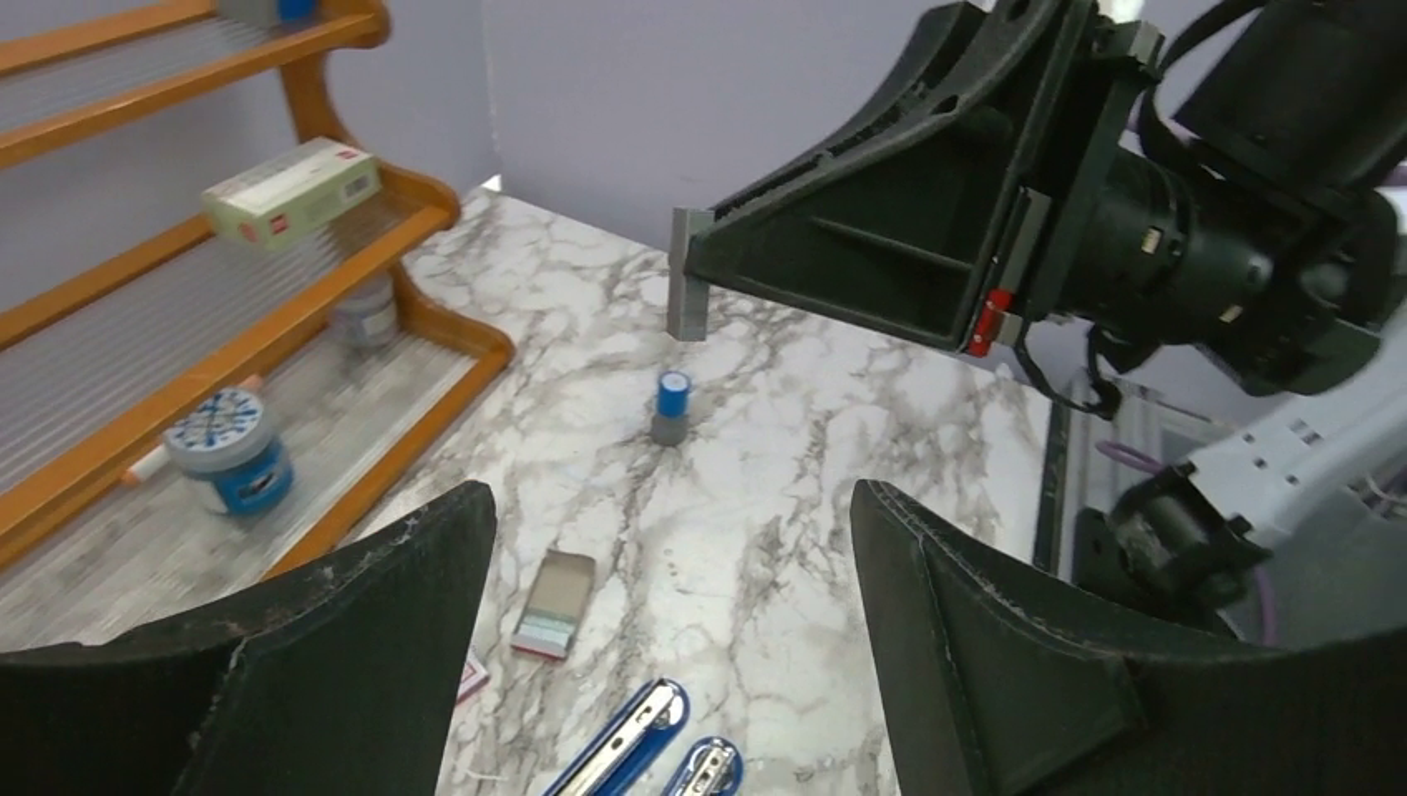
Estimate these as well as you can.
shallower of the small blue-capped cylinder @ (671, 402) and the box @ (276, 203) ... The box.
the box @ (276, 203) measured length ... 124 mm.
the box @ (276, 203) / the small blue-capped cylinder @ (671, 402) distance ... 323 mm.
